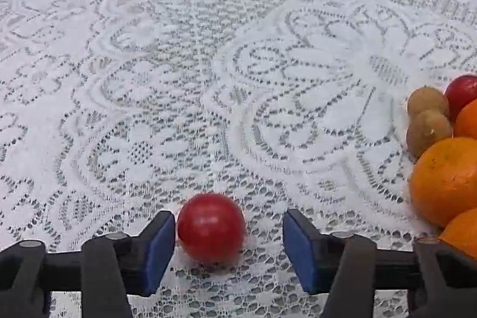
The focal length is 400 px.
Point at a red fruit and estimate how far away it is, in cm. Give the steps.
Location: (209, 226)
Edge pixels: (211, 193), (211, 263)
Span in pixels = 263 - 193 = 70 px
Real span: about 3.0 cm
Distance = focal length * real span / span in pixels = 400 * 3.0 / 70 = 17.1 cm
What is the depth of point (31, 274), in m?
0.08
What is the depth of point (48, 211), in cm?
19.7
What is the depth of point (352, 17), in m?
0.33
